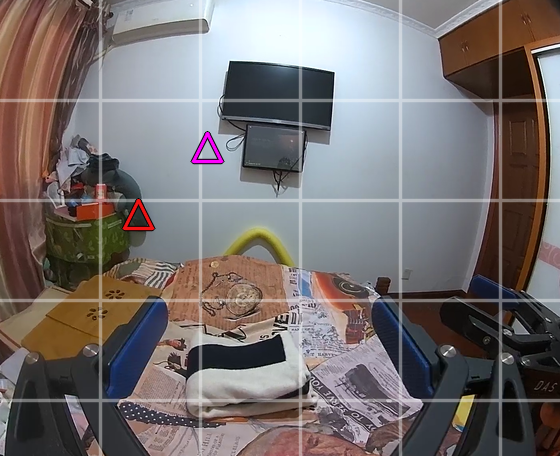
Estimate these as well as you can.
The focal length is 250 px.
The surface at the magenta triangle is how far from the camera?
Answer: 5.2 feet
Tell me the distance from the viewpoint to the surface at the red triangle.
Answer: 5.1 feet
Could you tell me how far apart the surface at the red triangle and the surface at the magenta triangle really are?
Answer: 2.2 feet
